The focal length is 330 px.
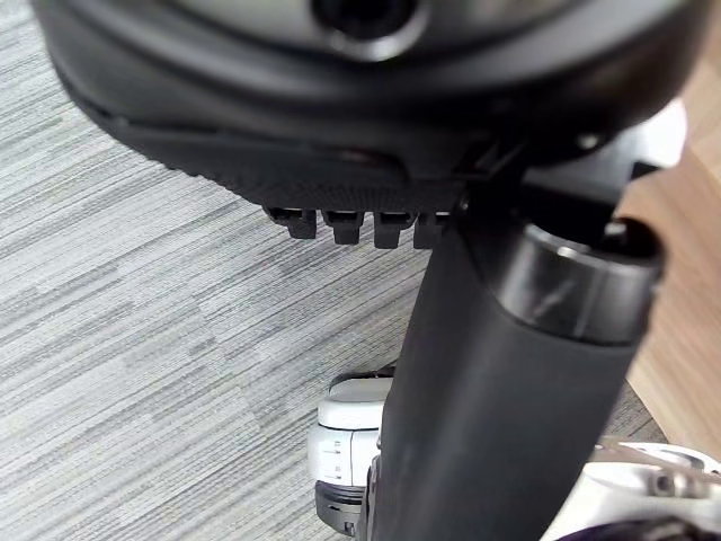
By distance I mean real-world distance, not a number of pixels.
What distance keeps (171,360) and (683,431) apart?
3.010ft

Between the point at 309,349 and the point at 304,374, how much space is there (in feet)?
0.147

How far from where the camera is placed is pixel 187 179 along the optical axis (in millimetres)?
679

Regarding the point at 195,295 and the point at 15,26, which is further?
the point at 15,26

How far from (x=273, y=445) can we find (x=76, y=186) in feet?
2.081

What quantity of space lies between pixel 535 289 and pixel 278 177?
0.147 ft

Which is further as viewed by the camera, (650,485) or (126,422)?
(126,422)

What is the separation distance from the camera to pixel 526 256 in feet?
0.153

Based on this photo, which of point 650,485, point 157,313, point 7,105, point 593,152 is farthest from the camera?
point 7,105

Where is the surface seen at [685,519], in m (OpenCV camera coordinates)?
(0.106, 0.079, 0.112)

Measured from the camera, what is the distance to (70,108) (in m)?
0.700

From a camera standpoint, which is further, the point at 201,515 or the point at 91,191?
the point at 91,191

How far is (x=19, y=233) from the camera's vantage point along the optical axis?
634mm

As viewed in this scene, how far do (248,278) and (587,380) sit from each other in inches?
25.77

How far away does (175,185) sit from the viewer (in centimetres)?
67.5

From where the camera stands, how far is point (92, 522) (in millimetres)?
538

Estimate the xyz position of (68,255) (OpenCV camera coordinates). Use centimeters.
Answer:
(-57.9, -6.1, 63.1)

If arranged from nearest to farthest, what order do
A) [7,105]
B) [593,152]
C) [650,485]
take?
[593,152] < [650,485] < [7,105]

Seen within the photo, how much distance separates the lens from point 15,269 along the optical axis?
24.33 inches

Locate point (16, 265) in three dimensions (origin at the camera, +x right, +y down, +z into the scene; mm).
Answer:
(-673, -41, 620)

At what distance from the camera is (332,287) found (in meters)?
0.648

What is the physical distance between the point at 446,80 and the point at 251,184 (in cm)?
4.0

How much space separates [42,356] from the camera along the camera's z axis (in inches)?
23.14
